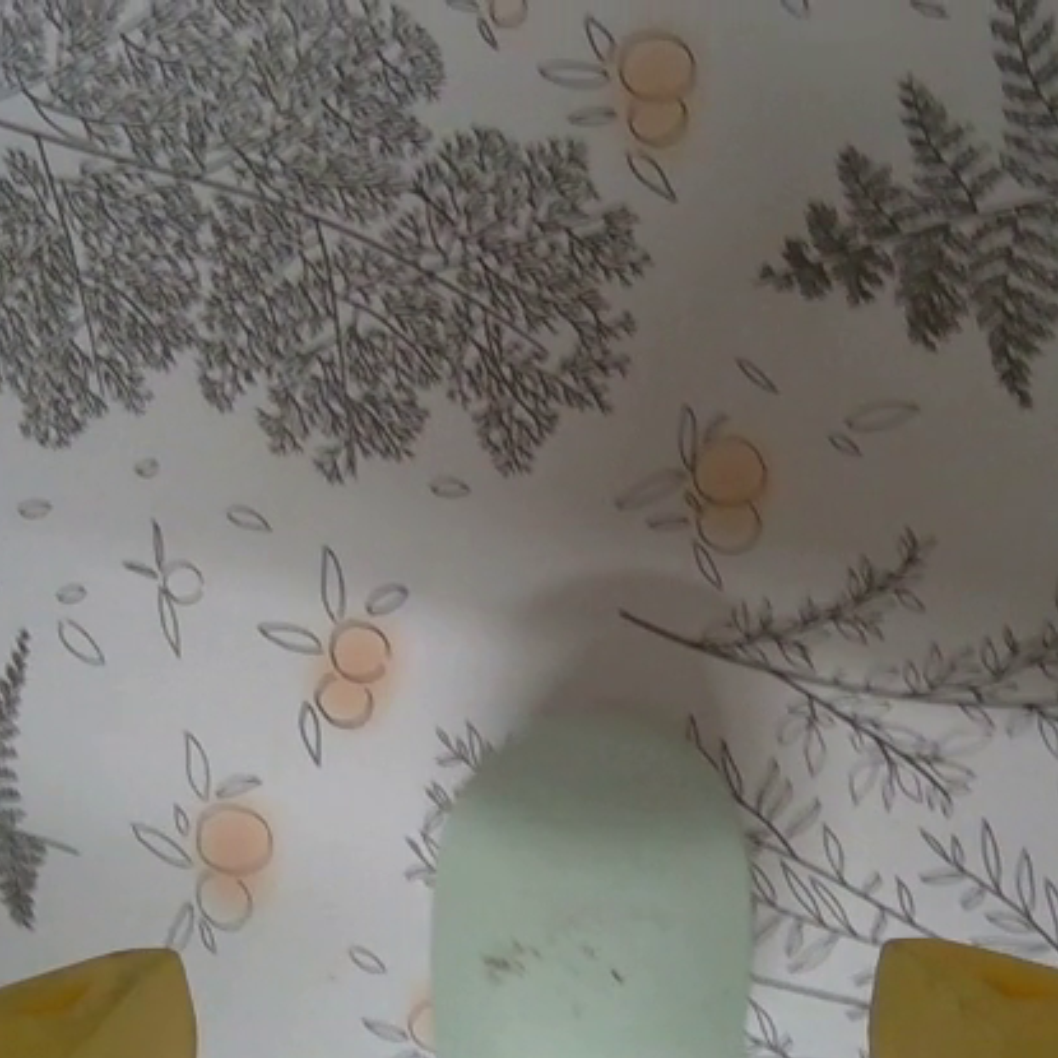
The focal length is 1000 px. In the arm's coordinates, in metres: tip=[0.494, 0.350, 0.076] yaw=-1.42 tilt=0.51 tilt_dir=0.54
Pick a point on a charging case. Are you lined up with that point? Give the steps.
Charging case: at (590, 947)
Spot straight below the gripper: (578, 906)
Error right in the picture ≈ 0.001 m
Error up in the picture ≈ -0.004 m
Picture right, in the arm's axes = (cos(yaw), sin(yaw)) = (cos(-1.42), sin(-1.42)) = (0.150, -0.989)
Picture up, in the arm's axes = (-sin(yaw), cos(yaw)) = (0.989, 0.150)
Move = error right × picture right + error up × picture up = 0.001 × (0.150, -0.989) + (-0.004) × (0.989, 0.150) = (-0.004, -0.002) m
Target = tip + move = (0.494, 0.350) + (-0.004, -0.002) = (0.490, 0.348) m
Distance to move = √((-0.004)² + (-0.002)²) = 0.004 m
Lined up (within 0.02 m)? 0.004 < 0.02, so yes
